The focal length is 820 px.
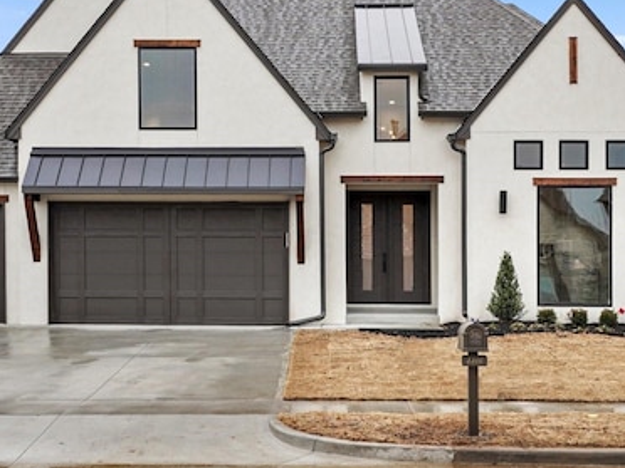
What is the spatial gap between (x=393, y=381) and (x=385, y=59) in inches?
336

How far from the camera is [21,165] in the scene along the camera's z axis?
16934 mm

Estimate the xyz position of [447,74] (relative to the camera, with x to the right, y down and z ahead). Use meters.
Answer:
(3.05, -3.60, 18.44)

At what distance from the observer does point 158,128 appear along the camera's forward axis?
55.7 ft

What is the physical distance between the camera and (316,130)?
16.8 m

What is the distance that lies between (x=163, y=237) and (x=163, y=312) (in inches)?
62.4

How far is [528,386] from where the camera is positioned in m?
10.6

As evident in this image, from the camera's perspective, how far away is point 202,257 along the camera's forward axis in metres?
17.3

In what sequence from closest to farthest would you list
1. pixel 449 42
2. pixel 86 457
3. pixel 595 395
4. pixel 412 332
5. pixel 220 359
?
pixel 86 457, pixel 595 395, pixel 220 359, pixel 412 332, pixel 449 42

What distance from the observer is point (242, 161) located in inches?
657

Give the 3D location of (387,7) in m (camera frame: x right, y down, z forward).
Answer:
(1.83, -5.54, 19.88)

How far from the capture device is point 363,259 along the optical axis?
1884cm

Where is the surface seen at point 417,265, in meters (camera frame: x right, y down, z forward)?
(2.39, 0.72, 18.78)

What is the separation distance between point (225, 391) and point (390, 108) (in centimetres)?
901

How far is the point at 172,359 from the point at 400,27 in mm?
9739

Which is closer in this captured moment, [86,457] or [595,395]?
[86,457]

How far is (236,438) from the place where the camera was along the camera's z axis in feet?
27.4

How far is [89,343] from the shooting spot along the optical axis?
14.9m

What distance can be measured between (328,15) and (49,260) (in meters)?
8.85

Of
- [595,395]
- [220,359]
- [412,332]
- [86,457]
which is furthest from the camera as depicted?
[412,332]

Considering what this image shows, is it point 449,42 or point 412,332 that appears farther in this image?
point 449,42

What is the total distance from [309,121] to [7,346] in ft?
23.6
